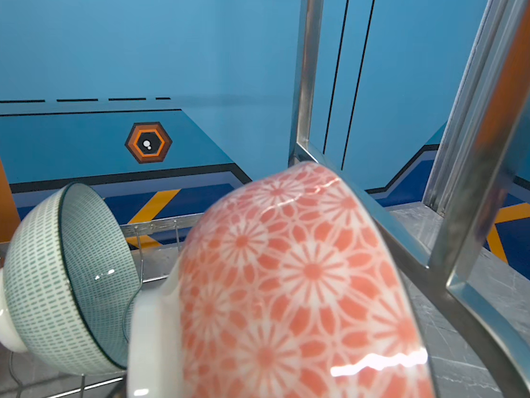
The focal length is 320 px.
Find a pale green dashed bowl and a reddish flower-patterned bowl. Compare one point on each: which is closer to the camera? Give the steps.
Pale green dashed bowl: pixel (58, 302), depth ≈ 15.1 cm
Reddish flower-patterned bowl: pixel (255, 304), depth ≈ 6.5 cm
Comparison: 6.5 < 15.1
Closer: reddish flower-patterned bowl
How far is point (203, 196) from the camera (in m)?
0.402
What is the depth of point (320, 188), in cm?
7.8
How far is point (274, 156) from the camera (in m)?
0.415
